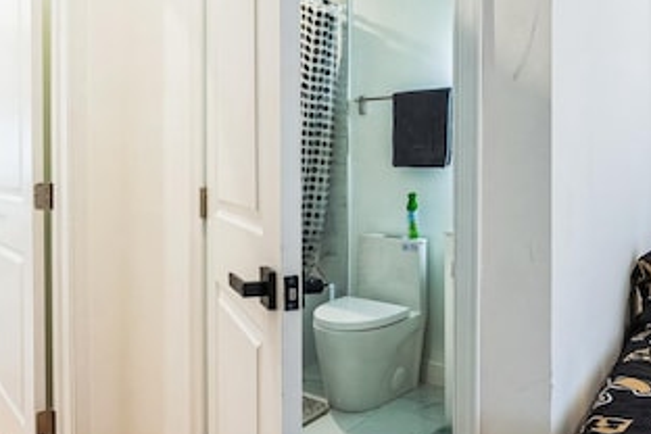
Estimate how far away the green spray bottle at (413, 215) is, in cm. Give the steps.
Edges: (411, 191), (413, 239)
Actual size ≈ 25.8 cm
Apparent size = √((413 − 411)² + (239 − 191)²) = 48 px
Focal length ≈ 510 px
Distance from the camera = focal length × actual size ÷ apparent size = 510 × 25.8 ÷ 48 = 274.1 cm
